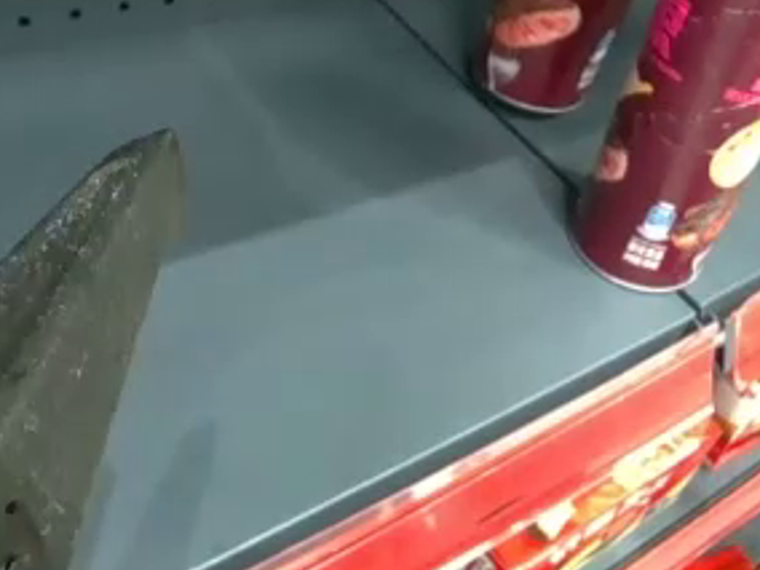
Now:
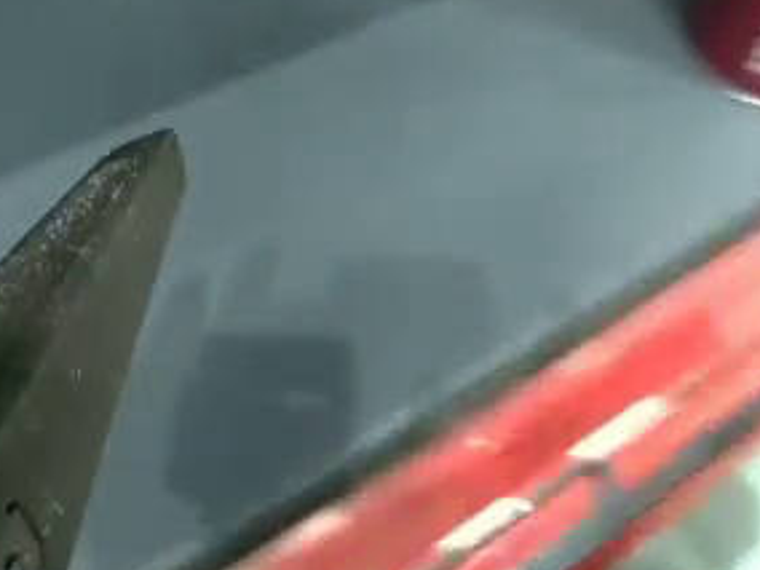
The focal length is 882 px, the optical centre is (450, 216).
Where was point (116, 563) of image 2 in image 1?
out of view
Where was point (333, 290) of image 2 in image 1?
[305, 394]
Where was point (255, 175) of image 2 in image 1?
[249, 309]
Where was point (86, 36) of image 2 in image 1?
hidden
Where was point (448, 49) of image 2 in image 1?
[398, 232]
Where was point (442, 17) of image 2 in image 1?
[395, 210]
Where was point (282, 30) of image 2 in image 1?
[274, 209]
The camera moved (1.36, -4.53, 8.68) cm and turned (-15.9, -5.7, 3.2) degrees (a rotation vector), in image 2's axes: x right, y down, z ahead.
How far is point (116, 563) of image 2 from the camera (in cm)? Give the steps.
Match in image 1: out of view, so can't triangulate
Estimated depth ~ 20.7 cm
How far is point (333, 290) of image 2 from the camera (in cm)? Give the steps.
Match in image 1: (305, 394)
Lens distortion: small
With the camera's turn undone = (305, 394) rotated by (15.9, 5.7, -3.2) degrees = (399, 151)
Shift in y = 151 - 290 = -139 px
Pixels from centre = 151 - 216 = -65 px
Depth = (focal length * move down - pixels from centre * move ahead) / shift = (882 * (-4.53) - (-65) * 8.68) / (-139) = (-3995.46 - (-564.2)) / (-139) = -3431.26 / (-139) = 24.7 cm
